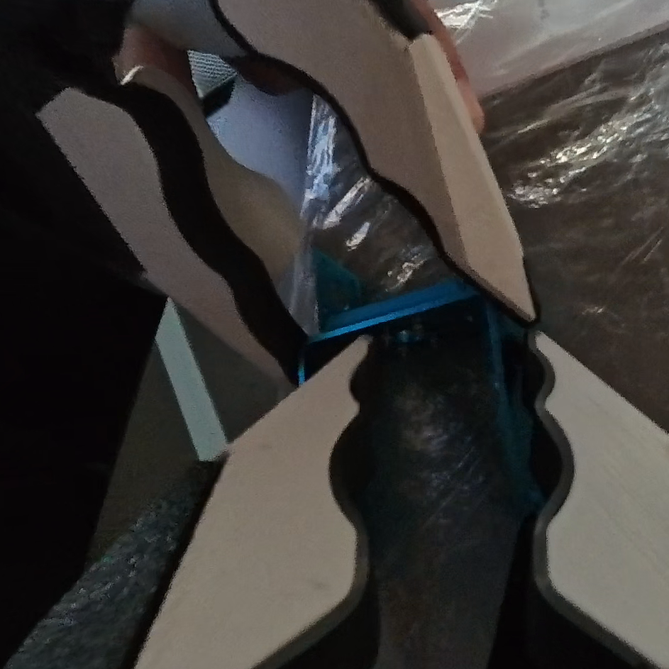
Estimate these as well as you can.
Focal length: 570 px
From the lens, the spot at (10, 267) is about 24.3 centimeters away.
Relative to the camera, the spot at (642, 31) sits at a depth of 15.8 centimeters.
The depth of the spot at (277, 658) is 6.4 centimeters.
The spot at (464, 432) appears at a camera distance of 15.3 centimeters.
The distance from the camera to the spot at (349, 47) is 12.0 centimeters.
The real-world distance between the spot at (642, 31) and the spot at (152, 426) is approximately 20.3 centimeters.
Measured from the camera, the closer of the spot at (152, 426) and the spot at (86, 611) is the spot at (86, 611).
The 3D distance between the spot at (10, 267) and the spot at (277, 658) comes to 21.7 centimeters.
